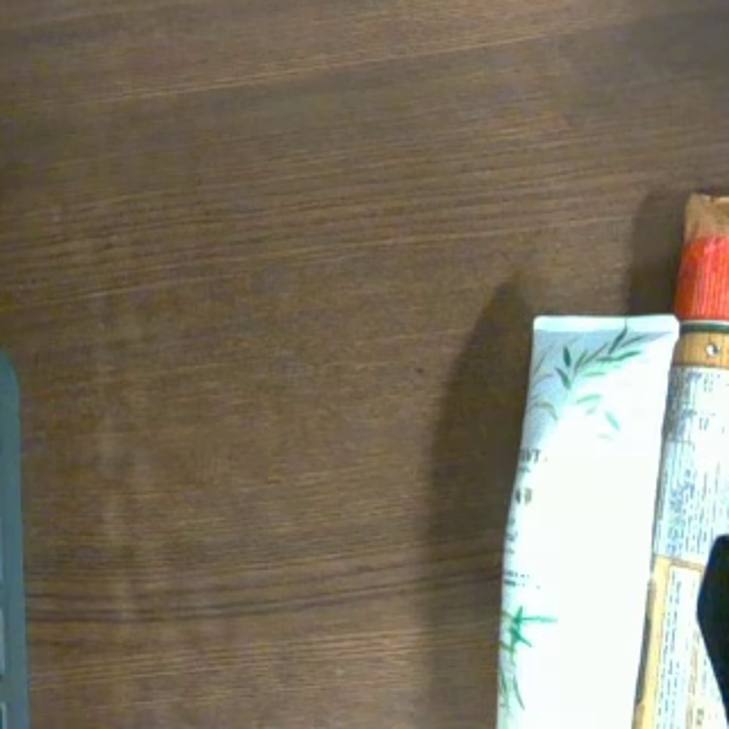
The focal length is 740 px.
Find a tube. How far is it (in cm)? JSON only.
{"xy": [580, 521], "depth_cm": 29.6}
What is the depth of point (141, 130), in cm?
40.5
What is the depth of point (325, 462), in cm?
35.5
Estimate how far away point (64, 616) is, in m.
0.352
